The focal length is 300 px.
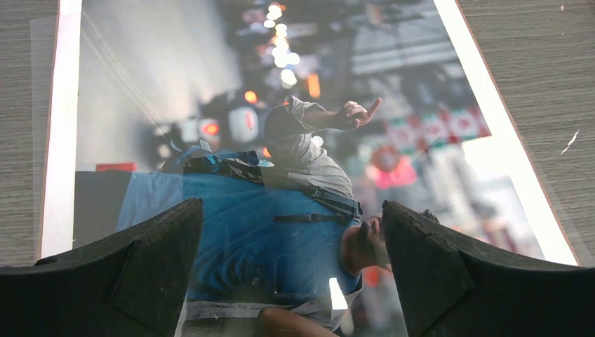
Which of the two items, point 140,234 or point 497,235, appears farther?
point 497,235

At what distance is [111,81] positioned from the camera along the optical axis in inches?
8.08

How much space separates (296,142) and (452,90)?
116 mm

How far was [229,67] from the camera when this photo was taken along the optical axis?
0.690 feet

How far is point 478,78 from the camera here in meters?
0.214

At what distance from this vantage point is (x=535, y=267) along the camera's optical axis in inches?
2.62

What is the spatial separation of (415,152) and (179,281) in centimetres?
15.3

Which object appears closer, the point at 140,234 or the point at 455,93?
the point at 140,234

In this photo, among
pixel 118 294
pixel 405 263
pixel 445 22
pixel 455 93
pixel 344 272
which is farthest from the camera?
pixel 445 22

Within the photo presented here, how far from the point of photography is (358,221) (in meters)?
0.178

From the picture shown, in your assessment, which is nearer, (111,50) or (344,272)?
(344,272)

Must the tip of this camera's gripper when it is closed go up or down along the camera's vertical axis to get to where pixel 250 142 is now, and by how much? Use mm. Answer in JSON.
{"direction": "up", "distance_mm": 36}

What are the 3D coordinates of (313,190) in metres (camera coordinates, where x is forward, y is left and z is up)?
(0.184, -0.010, -0.012)

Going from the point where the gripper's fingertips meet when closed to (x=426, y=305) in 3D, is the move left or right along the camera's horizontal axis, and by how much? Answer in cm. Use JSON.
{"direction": "right", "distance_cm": 4.6}

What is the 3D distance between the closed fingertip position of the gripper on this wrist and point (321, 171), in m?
0.045

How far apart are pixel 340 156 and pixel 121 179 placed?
0.135 m

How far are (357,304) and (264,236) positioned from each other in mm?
63

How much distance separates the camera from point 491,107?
206 millimetres

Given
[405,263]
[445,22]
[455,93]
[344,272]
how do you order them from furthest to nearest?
1. [445,22]
2. [455,93]
3. [344,272]
4. [405,263]

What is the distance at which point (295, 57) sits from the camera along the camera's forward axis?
0.214 metres

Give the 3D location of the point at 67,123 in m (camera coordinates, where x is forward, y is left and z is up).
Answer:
(0.194, 0.149, 0.030)

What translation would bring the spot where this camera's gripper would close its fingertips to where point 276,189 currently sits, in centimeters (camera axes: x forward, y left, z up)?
(3.4, 1.0, 0.6)

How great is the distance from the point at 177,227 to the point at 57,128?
5.56 inches

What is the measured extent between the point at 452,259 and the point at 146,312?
9.3cm

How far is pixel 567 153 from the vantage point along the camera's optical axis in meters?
0.201

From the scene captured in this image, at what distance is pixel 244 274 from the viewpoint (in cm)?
16.7

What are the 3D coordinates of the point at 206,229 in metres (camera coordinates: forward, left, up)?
(0.174, 0.052, -0.034)
